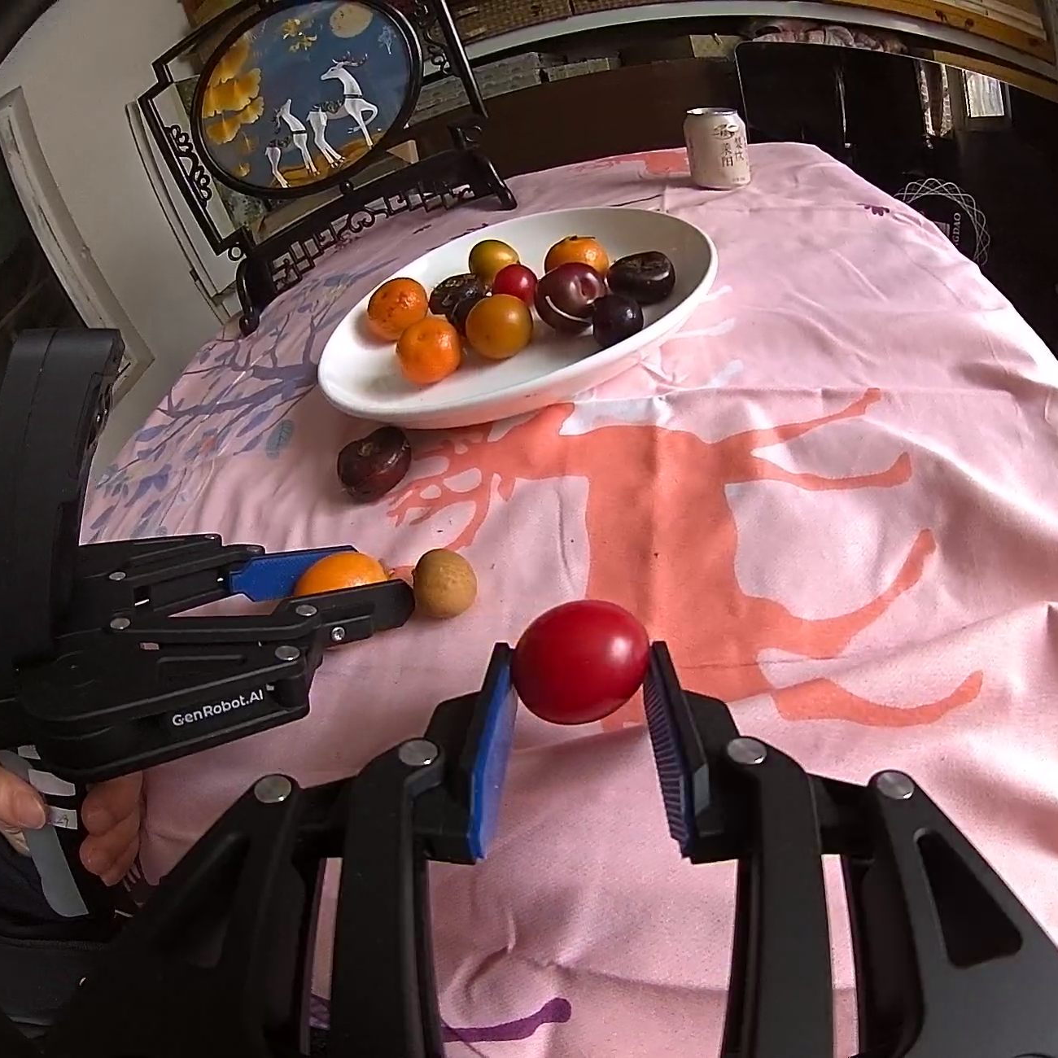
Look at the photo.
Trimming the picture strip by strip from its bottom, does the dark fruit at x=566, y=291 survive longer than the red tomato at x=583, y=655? yes
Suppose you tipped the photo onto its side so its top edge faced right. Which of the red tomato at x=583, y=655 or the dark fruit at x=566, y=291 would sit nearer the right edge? the dark fruit
